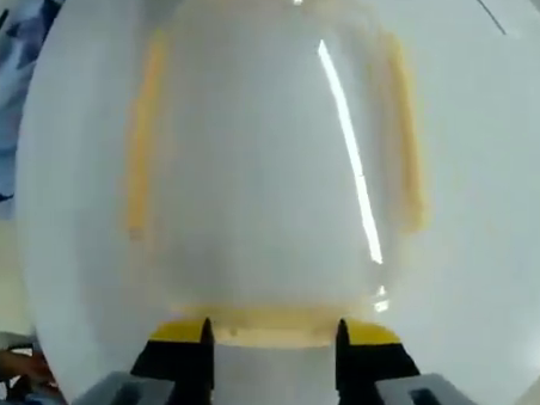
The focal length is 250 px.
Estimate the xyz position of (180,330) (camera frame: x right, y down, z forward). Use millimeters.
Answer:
(-36, 51, 87)

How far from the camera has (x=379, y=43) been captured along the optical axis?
0.14 m

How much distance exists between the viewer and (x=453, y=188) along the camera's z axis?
0.432ft

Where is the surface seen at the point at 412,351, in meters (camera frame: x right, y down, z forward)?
(0.089, 0.092, 0.118)

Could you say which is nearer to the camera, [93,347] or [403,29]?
[93,347]

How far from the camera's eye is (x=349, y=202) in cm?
12.9

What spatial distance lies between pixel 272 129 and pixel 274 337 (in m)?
0.11

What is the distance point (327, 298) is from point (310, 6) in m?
0.20

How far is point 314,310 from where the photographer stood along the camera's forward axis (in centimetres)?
12.2

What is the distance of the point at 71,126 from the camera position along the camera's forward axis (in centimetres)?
13.4

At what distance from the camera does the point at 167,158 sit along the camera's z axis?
0.13 meters

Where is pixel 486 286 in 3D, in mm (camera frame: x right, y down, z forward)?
(156, 59, 123)

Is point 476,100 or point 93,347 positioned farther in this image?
point 476,100

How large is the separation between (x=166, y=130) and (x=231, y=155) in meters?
0.04

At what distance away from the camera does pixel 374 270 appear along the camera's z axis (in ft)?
0.41

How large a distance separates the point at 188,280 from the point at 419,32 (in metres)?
0.25

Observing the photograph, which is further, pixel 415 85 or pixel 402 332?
pixel 415 85

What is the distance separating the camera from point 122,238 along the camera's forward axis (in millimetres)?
125

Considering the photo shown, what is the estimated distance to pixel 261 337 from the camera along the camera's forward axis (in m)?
0.12

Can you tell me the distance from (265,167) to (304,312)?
7.8 centimetres

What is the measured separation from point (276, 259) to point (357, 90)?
111 millimetres
